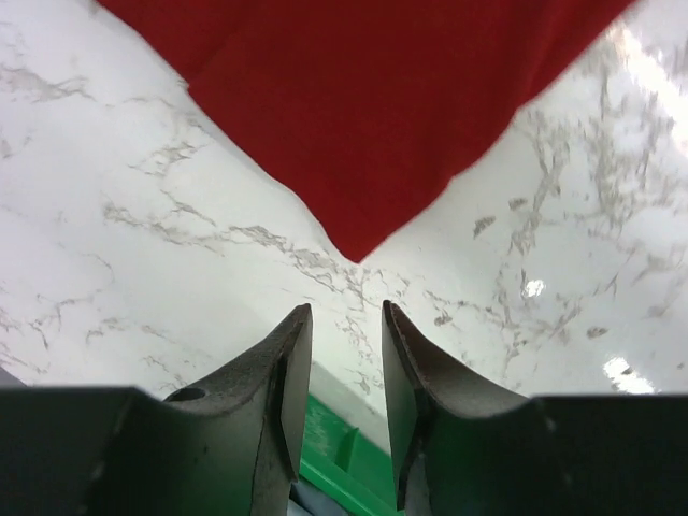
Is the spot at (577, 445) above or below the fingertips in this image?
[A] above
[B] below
B
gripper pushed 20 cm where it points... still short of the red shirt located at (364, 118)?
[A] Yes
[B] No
B
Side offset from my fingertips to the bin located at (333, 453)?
left by 0.9 cm
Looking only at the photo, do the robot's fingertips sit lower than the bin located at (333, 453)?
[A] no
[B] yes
A
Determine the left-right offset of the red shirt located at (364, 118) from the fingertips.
right by 0.9 cm
